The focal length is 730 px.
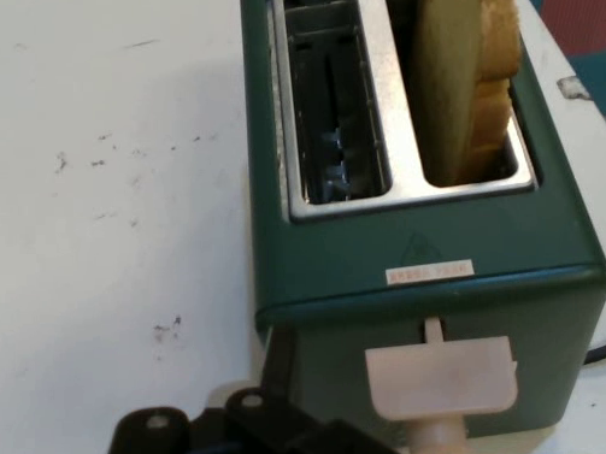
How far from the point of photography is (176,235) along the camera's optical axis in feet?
1.620

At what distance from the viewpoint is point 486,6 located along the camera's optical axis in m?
0.261

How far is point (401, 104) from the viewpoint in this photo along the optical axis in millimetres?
306

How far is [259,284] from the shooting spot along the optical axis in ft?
0.882

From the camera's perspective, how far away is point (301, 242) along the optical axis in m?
0.272

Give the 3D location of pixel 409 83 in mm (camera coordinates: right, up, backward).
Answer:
(57, 77, -389)

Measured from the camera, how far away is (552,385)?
328 mm

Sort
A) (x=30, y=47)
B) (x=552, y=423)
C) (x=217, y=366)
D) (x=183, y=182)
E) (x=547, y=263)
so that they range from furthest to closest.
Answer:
(x=30, y=47), (x=183, y=182), (x=217, y=366), (x=552, y=423), (x=547, y=263)

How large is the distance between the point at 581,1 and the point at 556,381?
2.677 feet

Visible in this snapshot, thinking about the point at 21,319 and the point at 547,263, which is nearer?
the point at 547,263

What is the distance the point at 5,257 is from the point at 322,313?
324mm

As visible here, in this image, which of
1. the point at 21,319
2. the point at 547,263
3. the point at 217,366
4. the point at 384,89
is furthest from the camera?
the point at 21,319

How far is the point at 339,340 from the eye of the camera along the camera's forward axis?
266mm

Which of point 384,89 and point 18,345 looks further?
point 18,345

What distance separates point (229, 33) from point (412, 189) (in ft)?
1.225

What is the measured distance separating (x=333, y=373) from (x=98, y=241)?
0.863 feet

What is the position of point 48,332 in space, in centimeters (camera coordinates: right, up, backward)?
(-15.8, -6.6, -46.5)

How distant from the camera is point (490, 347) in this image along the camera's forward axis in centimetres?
26.8

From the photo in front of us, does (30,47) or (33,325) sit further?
(30,47)

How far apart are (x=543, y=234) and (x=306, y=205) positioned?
8.8 cm

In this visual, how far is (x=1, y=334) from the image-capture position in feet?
1.541

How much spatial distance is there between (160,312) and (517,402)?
0.225m

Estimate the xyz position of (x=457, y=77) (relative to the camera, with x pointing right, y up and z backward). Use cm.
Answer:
(6.4, 6.2, -29.9)
